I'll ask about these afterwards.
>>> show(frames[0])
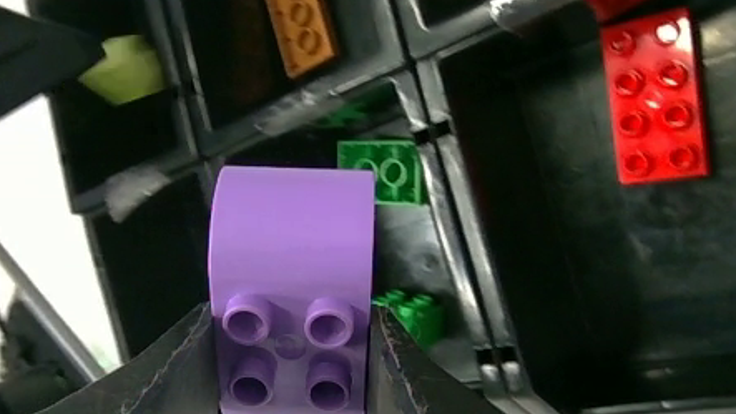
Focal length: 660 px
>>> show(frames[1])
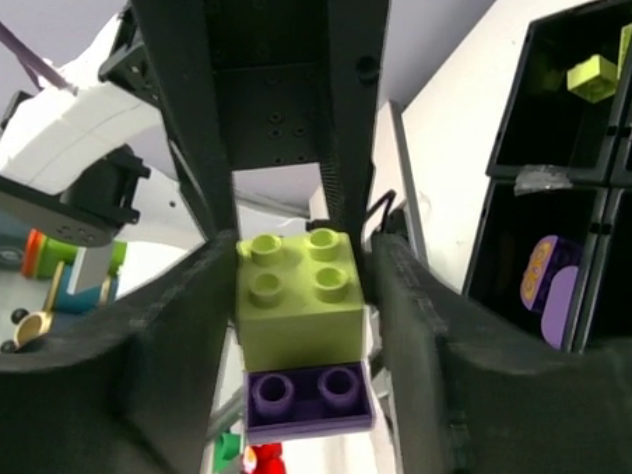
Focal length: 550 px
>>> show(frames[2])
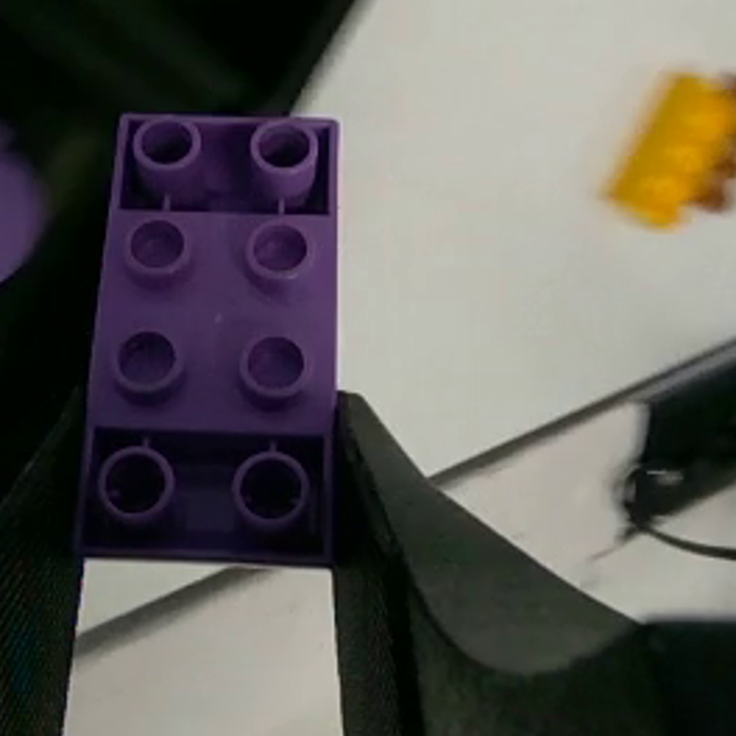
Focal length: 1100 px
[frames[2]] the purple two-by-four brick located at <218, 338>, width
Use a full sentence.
Measured across, the purple two-by-four brick located at <218, 338> comes to 30mm.
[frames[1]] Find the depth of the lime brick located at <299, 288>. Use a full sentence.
The lime brick located at <299, 288> sits 143mm from the camera.
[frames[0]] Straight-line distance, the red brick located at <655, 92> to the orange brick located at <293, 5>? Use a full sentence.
Taking depth into account, the red brick located at <655, 92> and the orange brick located at <293, 5> are 189mm apart.
